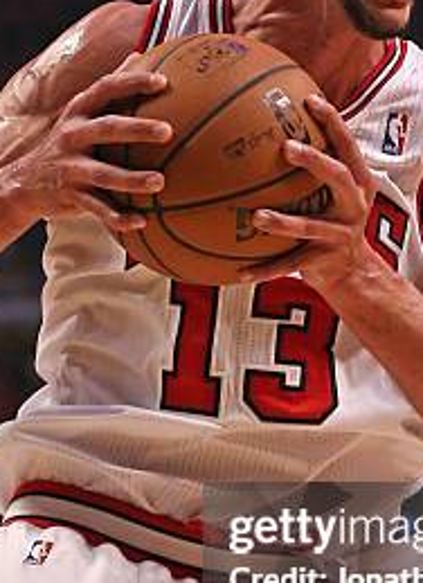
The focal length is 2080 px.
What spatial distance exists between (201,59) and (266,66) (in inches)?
3.4

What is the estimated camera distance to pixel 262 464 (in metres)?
3.00

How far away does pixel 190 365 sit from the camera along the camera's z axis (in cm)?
301

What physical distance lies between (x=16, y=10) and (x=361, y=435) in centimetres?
1829

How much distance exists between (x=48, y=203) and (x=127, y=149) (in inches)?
4.9

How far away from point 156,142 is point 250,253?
0.18m

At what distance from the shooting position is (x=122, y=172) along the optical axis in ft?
8.59

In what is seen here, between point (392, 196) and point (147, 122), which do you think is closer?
point (147, 122)

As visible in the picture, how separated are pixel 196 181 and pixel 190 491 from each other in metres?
0.55

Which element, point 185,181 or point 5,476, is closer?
point 185,181

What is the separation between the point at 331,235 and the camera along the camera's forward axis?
259cm

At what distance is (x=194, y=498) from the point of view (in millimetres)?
2986

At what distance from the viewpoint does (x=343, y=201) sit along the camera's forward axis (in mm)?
2602

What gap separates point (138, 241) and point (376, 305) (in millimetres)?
324

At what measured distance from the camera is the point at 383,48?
3.26 metres

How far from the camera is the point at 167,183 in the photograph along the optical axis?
265cm

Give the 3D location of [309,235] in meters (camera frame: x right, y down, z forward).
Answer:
(0.12, -0.07, 2.57)

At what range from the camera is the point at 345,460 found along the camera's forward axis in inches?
120

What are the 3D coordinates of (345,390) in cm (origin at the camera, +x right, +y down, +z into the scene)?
(20, 14, 304)

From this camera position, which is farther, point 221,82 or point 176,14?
point 176,14

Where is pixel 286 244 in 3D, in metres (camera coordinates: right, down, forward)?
(0.10, -0.06, 2.63)
